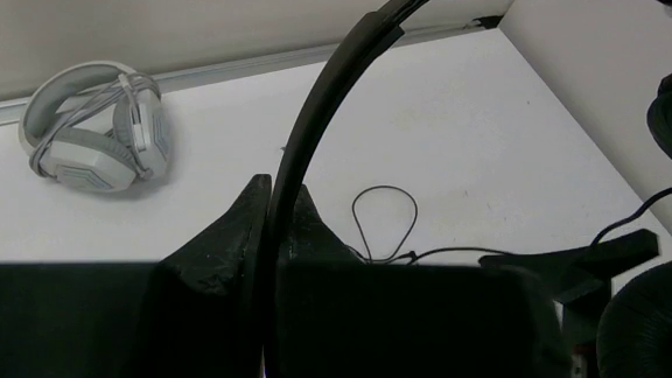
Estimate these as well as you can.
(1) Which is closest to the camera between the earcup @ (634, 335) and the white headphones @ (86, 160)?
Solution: the earcup
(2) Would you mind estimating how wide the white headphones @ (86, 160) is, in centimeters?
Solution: 18.8 cm
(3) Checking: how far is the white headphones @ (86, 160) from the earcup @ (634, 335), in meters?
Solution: 0.504 m
